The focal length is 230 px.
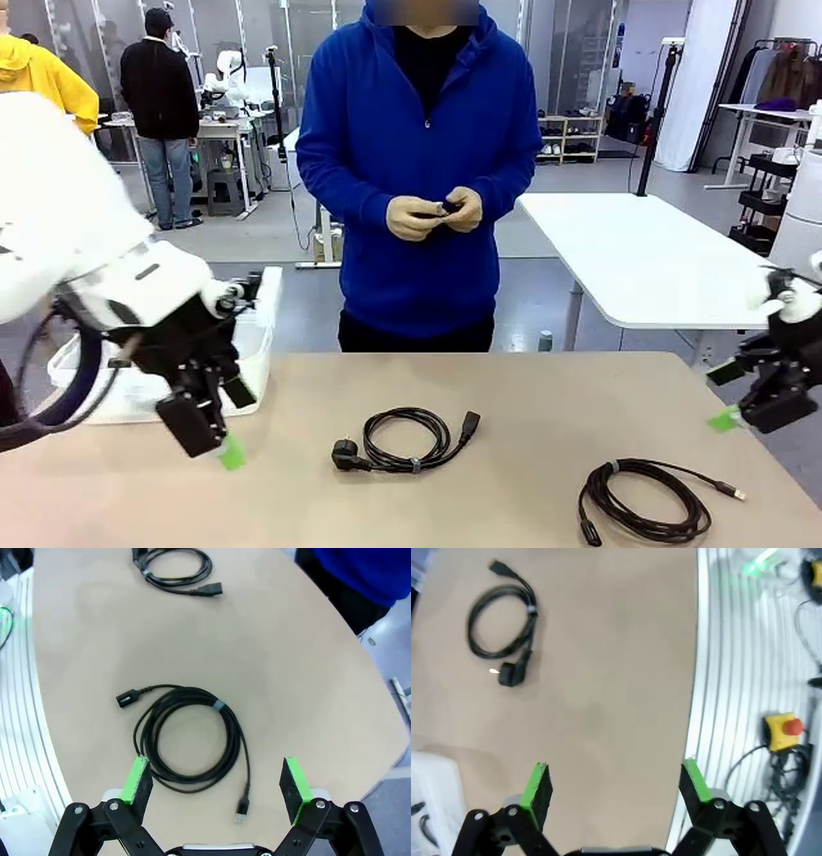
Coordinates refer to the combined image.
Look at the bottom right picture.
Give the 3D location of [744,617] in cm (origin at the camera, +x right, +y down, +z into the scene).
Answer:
(32.0, -21.8, 48.7)

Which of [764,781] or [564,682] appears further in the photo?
[764,781]

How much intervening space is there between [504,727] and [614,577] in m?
0.31

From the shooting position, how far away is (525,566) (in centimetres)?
34.8

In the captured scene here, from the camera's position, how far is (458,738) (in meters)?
0.35

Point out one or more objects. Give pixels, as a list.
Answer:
- plug cable [531, 608]

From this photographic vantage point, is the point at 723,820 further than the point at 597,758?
No

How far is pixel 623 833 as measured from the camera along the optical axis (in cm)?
35.3

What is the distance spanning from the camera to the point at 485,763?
1.164 ft

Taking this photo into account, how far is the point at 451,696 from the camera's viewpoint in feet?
1.16

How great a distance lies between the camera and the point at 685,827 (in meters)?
0.50

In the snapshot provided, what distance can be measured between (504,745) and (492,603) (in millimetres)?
250

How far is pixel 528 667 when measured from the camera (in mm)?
350

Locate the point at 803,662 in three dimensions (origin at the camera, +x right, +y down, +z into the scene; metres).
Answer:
(0.519, -0.118, 0.487)

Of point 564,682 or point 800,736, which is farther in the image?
point 800,736

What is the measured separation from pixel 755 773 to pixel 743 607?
41.4 centimetres

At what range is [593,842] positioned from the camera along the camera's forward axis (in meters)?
0.35

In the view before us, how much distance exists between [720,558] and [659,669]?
0.42 meters
